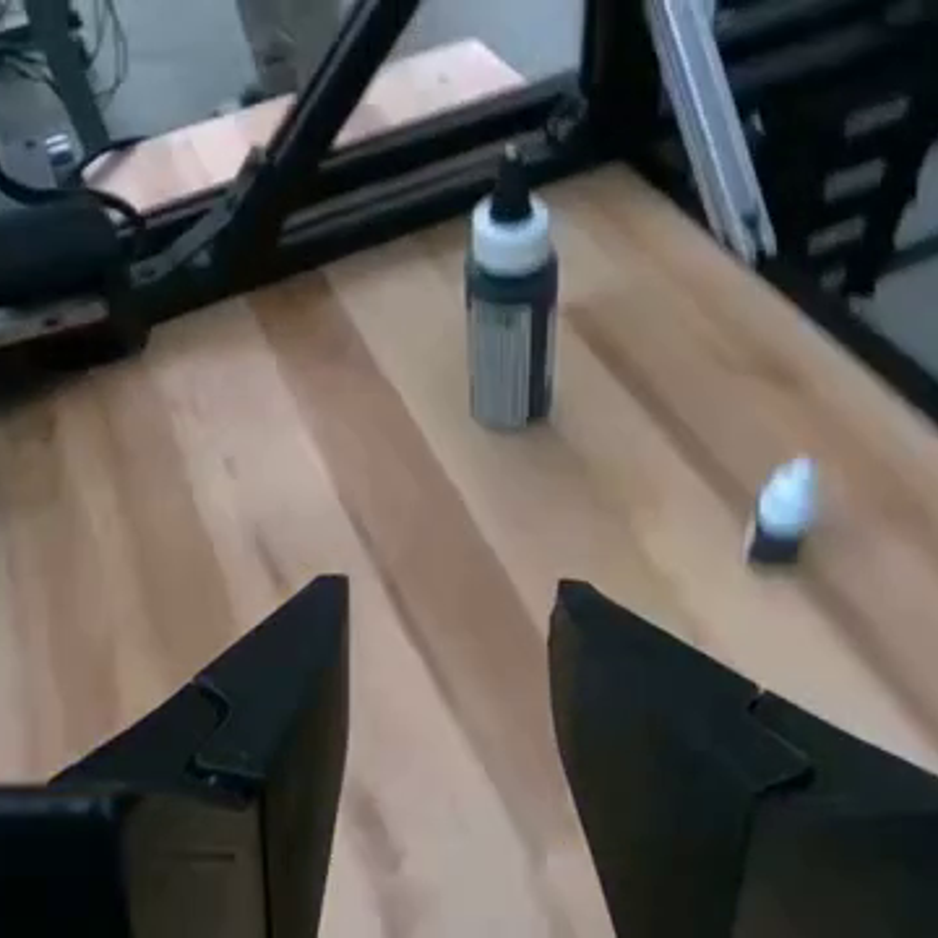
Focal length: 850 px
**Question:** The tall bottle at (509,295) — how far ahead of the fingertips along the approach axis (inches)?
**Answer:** 8.5 in.

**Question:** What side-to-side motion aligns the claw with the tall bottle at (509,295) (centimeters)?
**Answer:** 3.4 cm right.

